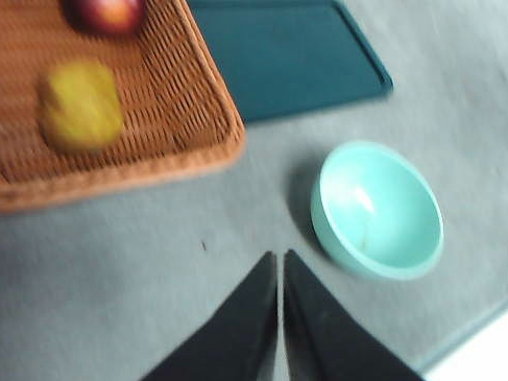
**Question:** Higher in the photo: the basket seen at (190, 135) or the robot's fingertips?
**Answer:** the basket seen at (190, 135)

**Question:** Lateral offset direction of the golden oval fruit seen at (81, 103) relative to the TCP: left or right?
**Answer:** left

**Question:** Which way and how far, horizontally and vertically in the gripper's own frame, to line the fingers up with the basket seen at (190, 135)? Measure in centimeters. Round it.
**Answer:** left: 7cm and down: 5cm

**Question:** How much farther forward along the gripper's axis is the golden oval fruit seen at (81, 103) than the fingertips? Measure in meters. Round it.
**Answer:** about 0.21m

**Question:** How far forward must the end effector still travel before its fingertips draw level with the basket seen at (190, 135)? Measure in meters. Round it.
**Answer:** about 0.26m

